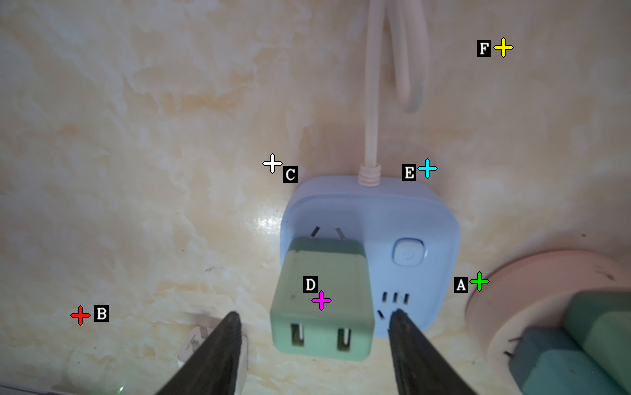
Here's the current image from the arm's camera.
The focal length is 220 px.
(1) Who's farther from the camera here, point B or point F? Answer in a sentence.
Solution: My answer is point B.
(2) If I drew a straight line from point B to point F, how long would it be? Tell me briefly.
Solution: Somewhere around 40.0 cm.
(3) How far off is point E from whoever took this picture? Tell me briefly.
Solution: Looks like 13.1 cm.
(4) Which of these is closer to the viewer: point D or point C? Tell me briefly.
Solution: Point D, it seems.
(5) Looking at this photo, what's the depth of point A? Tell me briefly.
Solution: About 15.7 cm from the camera.
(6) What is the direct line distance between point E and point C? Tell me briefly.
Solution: Looks like 9.4 cm.
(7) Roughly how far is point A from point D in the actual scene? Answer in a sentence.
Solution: I'd say 13.7 cm.
